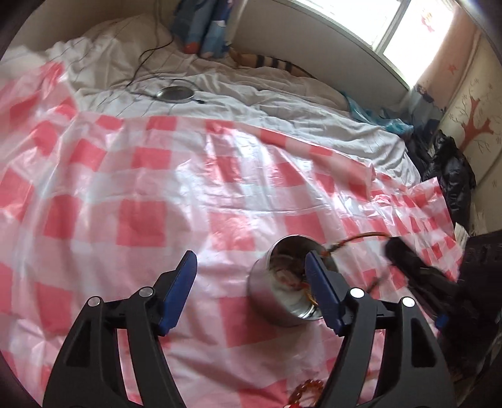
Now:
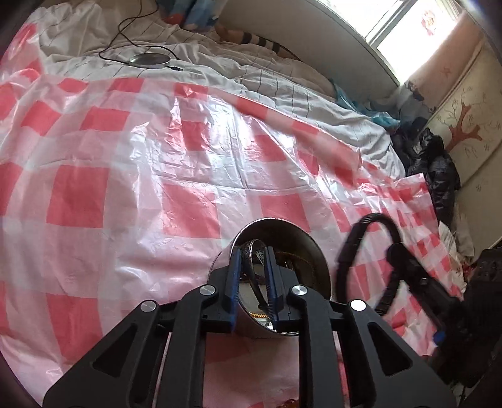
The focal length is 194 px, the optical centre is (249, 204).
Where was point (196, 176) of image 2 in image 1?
[233, 204]
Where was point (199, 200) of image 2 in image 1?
[237, 223]
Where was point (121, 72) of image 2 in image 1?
[152, 108]
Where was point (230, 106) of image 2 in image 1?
[254, 137]
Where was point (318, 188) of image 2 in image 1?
[332, 206]
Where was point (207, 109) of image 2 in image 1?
[235, 143]
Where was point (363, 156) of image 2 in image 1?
[378, 167]
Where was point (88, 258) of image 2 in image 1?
[155, 270]
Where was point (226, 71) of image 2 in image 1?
[245, 98]
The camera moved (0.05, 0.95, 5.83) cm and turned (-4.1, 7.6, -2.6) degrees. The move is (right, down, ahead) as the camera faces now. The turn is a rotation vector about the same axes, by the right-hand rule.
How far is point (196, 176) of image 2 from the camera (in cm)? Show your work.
In image 1: (233, 204)
Lens distortion: small
With the camera's turn undone = (233, 204) rotated by (4.1, -7.6, 2.6) degrees = (207, 189)
Disparity in y = 189 - 176 = 13 px
Pixels from centre = 189 - 204 = -15 px
Depth = (focal length · move down - pixels from centre · move ahead) / disparity = (194 · 0.95 - (-15) · 5.83) / 13 = (184.3 - (-87.45)) / 13 = 271.75 / 13 = 20.9 cm
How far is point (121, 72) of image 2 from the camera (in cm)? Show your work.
In image 1: (152, 108)
Lens distortion: too large to triangulate
Estimated depth ≈ 24.3 cm
